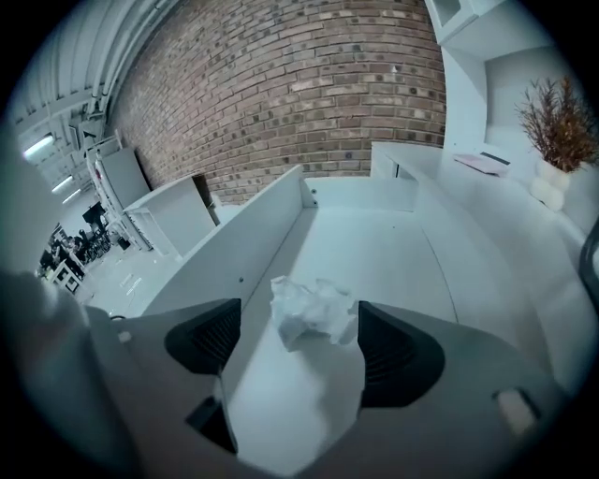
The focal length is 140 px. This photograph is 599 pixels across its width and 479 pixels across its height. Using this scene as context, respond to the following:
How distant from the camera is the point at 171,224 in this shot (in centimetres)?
91.8

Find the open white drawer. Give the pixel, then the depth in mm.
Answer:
(252,255), 196 mm

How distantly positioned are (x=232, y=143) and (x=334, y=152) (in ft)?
2.387

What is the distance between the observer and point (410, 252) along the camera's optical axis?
205 mm

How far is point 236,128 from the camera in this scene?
2.613 feet

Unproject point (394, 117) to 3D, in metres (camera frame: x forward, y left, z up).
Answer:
(0.519, -0.495, 0.608)

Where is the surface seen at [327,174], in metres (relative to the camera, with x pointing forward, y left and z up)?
(0.838, -0.178, 0.379)

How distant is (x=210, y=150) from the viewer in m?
0.951

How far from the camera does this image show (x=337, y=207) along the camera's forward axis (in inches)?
13.97

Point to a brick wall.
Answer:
(309,85)

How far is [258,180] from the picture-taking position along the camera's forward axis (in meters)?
1.013

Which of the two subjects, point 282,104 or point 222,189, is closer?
point 282,104

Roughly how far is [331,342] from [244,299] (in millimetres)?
125

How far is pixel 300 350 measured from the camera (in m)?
0.129

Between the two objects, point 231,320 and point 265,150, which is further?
point 265,150

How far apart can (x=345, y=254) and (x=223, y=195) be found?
1.338 m

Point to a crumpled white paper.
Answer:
[314,311]

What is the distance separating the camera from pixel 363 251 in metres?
0.230

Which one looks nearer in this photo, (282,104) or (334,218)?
(334,218)

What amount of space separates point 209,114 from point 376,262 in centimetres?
134.7
